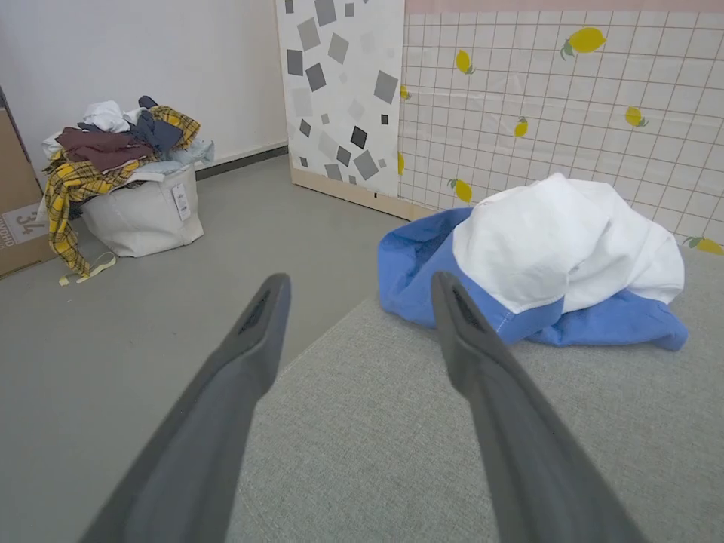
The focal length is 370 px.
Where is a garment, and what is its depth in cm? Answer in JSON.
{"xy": [566, 265], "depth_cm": 25.4}
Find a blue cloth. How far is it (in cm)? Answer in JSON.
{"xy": [630, 319], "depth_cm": 28.7}
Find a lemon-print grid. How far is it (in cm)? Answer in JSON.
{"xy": [720, 170], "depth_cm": 74.1}
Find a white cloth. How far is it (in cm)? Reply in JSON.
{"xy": [103, 114], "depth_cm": 104.2}
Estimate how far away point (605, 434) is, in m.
0.230
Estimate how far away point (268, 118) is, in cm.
192.3
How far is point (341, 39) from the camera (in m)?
1.191
